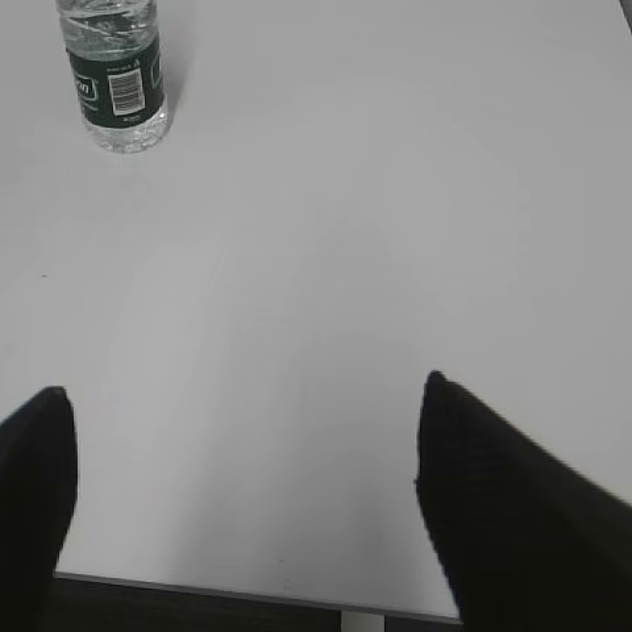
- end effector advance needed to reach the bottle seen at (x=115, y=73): 32.2 centimetres.
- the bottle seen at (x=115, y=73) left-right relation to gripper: Left.
